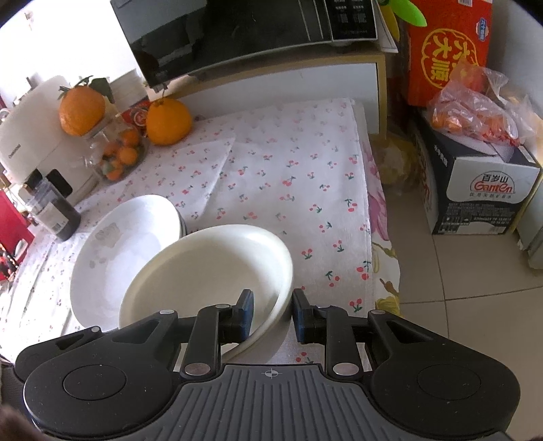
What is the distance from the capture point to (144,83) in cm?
44.4

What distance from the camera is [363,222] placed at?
23.3 centimetres

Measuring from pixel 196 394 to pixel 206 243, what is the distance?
0.12 metres

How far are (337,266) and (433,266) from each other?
417 millimetres

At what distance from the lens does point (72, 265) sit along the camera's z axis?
1.051 feet

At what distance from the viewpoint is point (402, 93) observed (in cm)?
50.5

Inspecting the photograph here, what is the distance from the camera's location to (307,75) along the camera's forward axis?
0.41m

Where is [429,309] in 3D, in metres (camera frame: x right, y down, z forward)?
(0.329, 0.160, 0.439)

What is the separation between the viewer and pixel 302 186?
0.29m

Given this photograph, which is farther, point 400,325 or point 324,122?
point 324,122

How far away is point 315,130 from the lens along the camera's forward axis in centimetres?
36.2

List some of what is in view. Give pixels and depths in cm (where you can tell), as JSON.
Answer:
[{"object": "bag", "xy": [475, 105]}, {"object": "desk", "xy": [288, 163], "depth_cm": 32.6}, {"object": "orange", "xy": [168, 121], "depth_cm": 41.5}, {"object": "box", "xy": [481, 189], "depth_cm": 38.5}, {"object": "microwave", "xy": [237, 30], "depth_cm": 32.1}]

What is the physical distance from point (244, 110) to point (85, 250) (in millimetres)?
403

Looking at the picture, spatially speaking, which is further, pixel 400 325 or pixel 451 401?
pixel 400 325

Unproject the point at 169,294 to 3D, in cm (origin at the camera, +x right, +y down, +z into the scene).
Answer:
(-6.9, 4.1, 15.5)

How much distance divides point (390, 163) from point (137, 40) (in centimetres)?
64.3

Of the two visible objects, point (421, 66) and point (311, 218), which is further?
point (421, 66)

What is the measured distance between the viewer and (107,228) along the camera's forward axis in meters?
0.28
